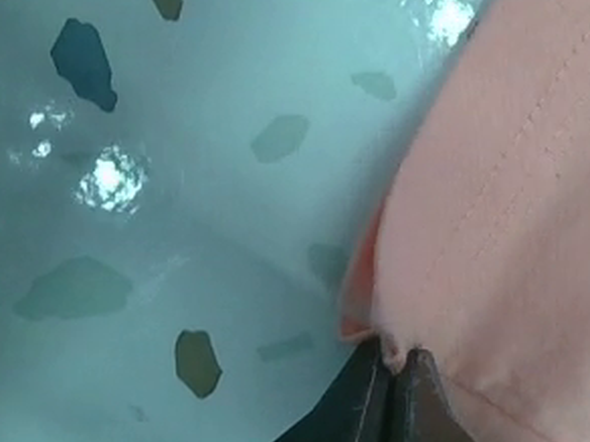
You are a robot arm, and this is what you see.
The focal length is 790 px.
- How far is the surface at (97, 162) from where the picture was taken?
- around 147 millimeters
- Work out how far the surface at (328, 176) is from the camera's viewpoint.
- around 148 millimeters
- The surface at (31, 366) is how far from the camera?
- around 155 millimeters
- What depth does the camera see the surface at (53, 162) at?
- around 147 millimeters
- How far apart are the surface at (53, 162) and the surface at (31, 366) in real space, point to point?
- around 38 millimeters
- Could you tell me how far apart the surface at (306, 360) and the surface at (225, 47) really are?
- around 60 millimeters
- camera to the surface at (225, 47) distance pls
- around 143 millimeters
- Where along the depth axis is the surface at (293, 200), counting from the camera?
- around 149 millimeters
